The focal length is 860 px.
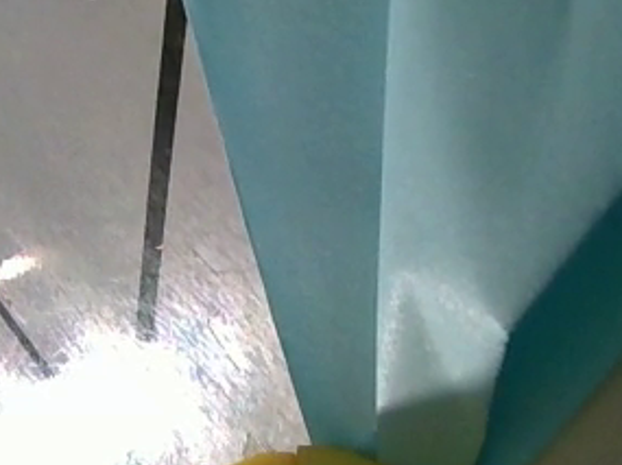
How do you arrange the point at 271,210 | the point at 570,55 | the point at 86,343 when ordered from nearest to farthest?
1. the point at 570,55
2. the point at 271,210
3. the point at 86,343

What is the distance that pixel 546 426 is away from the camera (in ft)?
0.232

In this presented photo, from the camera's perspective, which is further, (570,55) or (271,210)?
(271,210)

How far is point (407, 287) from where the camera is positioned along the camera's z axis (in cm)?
7.7

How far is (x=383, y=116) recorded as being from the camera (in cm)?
7.3

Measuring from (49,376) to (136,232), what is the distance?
58mm

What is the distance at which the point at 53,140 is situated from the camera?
0.412 feet

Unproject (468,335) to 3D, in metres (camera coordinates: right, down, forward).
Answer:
(0.013, 0.008, 0.073)

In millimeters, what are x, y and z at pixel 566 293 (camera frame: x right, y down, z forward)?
(19, 4, 64)

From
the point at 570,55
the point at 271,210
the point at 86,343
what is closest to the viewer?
the point at 570,55

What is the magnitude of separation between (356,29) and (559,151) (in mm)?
21

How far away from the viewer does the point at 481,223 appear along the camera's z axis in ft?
0.223

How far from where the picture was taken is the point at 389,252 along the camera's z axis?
7.7 cm

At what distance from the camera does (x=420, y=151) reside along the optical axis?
0.070 meters

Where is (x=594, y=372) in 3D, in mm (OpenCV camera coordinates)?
(21, 10, 65)

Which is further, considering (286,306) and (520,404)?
(286,306)

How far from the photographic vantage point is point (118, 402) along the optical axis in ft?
0.452

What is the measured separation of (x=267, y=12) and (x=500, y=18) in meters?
0.027

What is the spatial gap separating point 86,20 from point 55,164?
0.093ft

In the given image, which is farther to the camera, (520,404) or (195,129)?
(195,129)

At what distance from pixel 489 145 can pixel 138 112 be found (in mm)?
53

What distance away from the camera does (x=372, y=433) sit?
0.289ft
